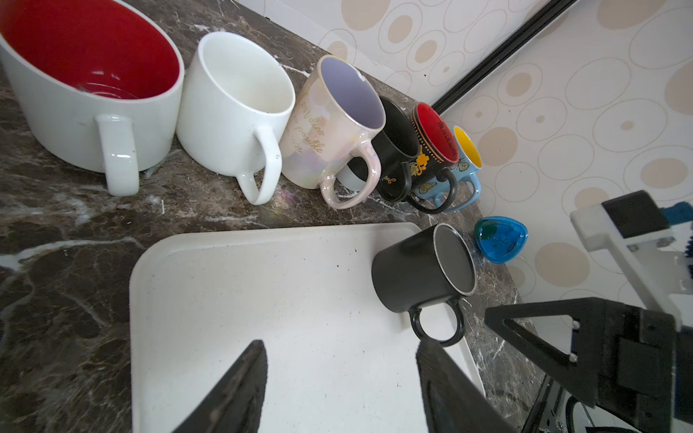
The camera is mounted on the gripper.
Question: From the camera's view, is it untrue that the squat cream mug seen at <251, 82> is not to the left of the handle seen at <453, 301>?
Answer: Yes.

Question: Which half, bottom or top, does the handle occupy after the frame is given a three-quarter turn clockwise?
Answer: Top.

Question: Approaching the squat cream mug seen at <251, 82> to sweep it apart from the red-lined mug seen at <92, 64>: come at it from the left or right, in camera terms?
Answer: Left.

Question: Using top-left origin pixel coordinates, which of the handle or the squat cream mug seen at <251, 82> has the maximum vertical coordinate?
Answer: The handle.

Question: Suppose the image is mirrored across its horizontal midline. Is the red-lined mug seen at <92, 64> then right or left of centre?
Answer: Left.

